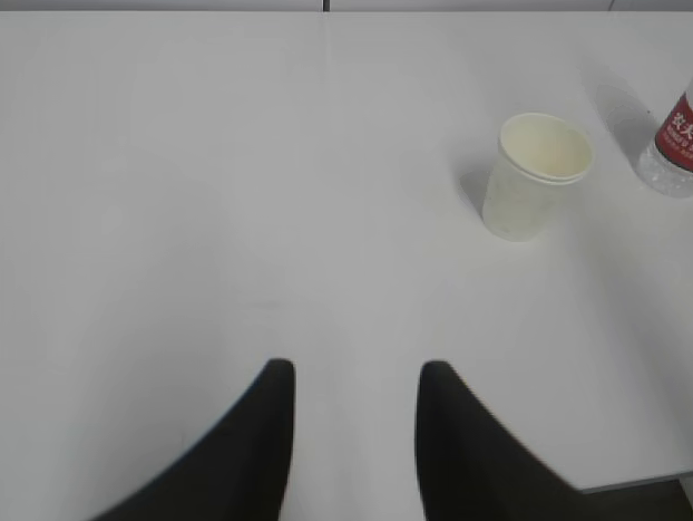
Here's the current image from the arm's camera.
- Tell me the distance from the camera to the cup at pixel (533, 175). Answer in inches. Tell me briefly.
- Depth: 15.0 inches.
- I want to know how far the point at (236, 297) is from the camera. Answer in inches. Tell me briefly.
- About 15.8 inches from the camera.
- How far is the point at (657, 164) beyond the point at (231, 252) as seen from the camera in inches? Tell me briefly.
- 2.6 inches.
- Does the point at (630, 380) lie farther from the camera than the bottle at pixel (685, 131)? Yes or no?
- no
- Is the point at (487, 202) located more distant from the camera compared to the point at (166, 350)? Yes or no?
- yes
- Please tell me the depth of the point at (165, 21) as seen from the camera. Answer in inches. Tell me briefly.
- Looks like 24.5 inches.
